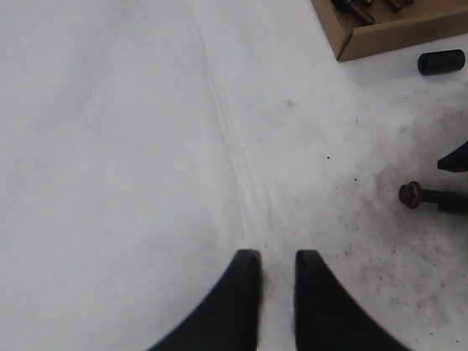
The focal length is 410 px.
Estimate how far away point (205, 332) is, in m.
0.075
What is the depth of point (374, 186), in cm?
31.6
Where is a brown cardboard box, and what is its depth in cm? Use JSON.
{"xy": [403, 34], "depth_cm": 34.5}
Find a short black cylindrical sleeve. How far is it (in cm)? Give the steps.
Location: (442, 62)
Edge pixels: (440, 51), (443, 74)
Span in the image = √((443 − 440)² + (74 − 51)²) = 23 px
True span ≈ 2.0 cm
Distance = focal length × true span / span in the image = 410 × 2.0 / 23 = 35.7 cm
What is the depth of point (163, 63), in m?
0.334
